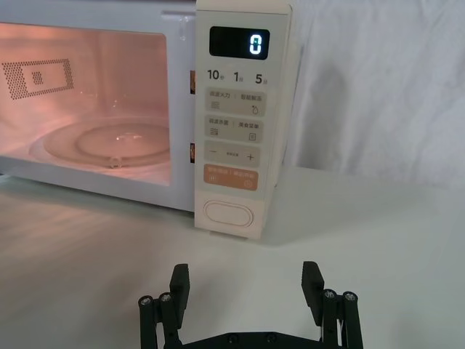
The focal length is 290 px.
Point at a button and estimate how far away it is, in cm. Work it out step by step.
Location: (229, 215)
Opposite edges: (203, 209), (253, 218)
Apparent size = sqrt((253 - 203)^2 + (218 - 209)^2) = 51 px
True size ≈ 5.8 cm
Depth = focal length * true size / apparent size = 290 * 5.8 / 51 = 33.0 cm
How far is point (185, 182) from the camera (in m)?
0.322
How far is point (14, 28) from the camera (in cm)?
43.6
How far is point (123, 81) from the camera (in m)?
0.634
